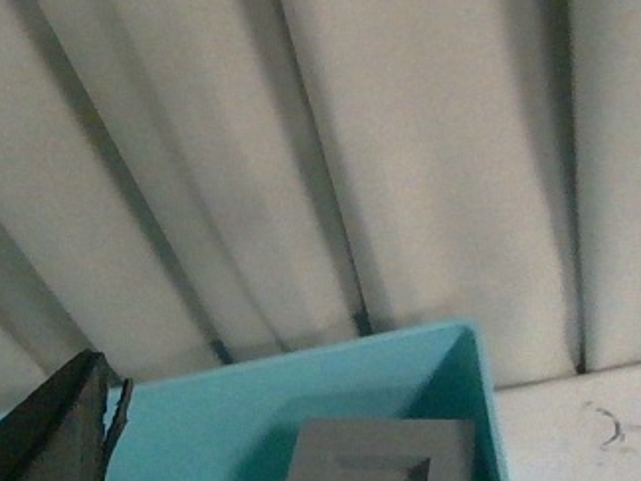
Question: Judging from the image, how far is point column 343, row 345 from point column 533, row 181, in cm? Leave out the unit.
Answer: 12.6

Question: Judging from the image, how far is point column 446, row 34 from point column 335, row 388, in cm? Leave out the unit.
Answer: 20.3

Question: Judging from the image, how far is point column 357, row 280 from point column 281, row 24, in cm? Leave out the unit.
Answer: 15.8

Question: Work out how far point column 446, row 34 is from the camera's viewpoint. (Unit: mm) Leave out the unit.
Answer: 305

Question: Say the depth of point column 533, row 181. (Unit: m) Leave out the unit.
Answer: 0.367

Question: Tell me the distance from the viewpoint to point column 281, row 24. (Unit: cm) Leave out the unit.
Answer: 31.6

